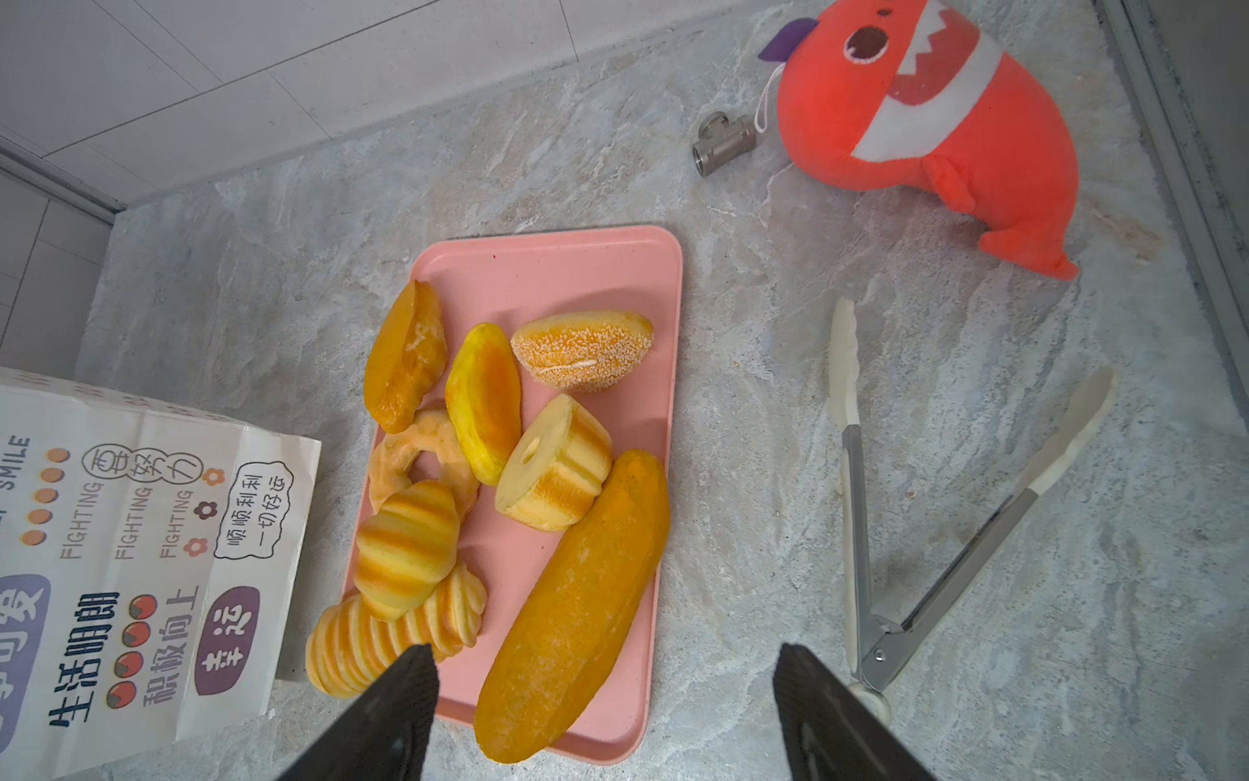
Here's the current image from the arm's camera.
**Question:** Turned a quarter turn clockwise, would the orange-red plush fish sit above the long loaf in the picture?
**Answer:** no

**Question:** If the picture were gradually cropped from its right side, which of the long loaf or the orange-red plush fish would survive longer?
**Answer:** the long loaf

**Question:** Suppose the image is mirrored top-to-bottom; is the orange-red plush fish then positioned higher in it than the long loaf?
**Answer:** no

